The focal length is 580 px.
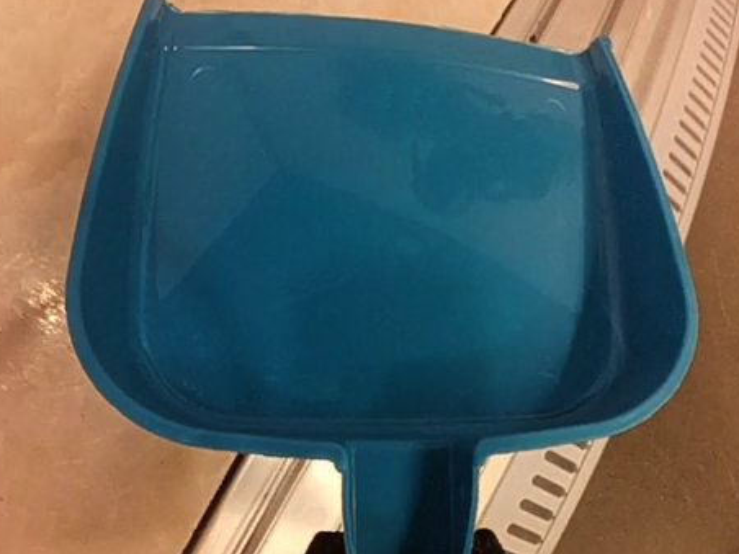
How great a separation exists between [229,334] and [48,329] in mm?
102

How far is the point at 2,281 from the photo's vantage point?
166 mm

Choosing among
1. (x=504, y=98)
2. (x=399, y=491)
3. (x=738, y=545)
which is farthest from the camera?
(x=738, y=545)

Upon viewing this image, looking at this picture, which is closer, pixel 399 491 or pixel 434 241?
pixel 399 491

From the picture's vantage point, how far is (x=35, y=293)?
169mm

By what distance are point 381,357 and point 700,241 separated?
211 mm

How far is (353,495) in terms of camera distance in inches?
3.07

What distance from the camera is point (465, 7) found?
0.740ft

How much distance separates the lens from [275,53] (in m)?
0.128

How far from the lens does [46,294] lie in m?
0.170

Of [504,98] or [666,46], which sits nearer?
[504,98]

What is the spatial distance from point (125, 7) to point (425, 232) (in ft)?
0.499

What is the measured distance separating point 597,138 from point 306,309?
8.1cm

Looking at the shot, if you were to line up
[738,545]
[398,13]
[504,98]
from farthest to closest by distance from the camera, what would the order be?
[738,545] → [398,13] → [504,98]

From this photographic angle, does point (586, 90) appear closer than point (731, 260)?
Yes

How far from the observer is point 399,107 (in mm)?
127

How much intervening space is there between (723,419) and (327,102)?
24.2 centimetres

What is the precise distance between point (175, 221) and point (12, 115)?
0.371ft

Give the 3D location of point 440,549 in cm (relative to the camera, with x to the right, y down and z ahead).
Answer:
(1.0, 3.9, 7.7)

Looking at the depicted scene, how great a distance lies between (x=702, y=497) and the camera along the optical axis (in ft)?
0.766

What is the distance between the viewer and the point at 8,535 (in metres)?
0.157

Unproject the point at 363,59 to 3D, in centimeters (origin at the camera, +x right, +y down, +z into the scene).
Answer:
(-0.2, -5.1, 13.0)

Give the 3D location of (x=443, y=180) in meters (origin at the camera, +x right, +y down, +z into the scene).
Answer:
(0.016, -0.021, 0.122)
